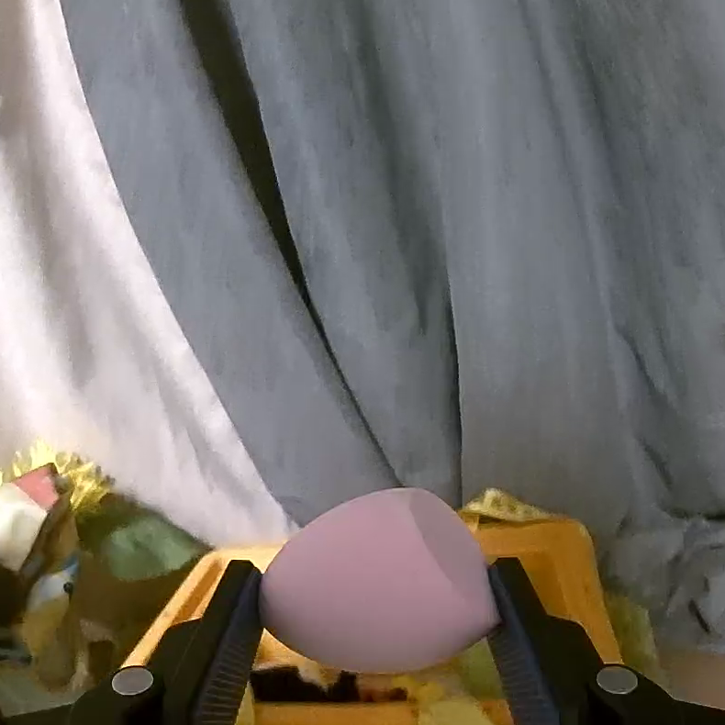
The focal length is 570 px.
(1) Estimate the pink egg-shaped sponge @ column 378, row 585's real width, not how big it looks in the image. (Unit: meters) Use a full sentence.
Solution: The physical width of the pink egg-shaped sponge @ column 378, row 585 comes out to 0.047 meters.
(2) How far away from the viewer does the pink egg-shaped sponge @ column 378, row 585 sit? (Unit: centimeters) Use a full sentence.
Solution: The pink egg-shaped sponge @ column 378, row 585 is at a depth of 10.2 centimeters.
